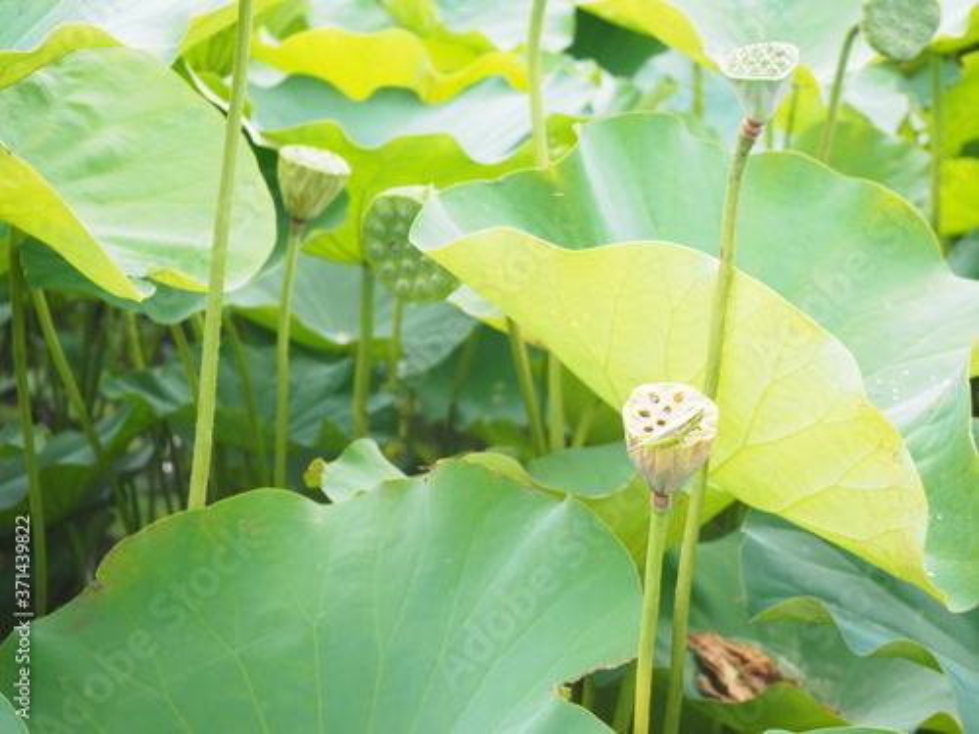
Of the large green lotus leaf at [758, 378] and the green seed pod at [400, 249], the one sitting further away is the green seed pod.
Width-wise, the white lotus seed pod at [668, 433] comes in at 0.3 feet.
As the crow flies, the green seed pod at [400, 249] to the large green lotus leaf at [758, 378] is 1.5 feet.
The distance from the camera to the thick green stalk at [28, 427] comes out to 6.3 feet.
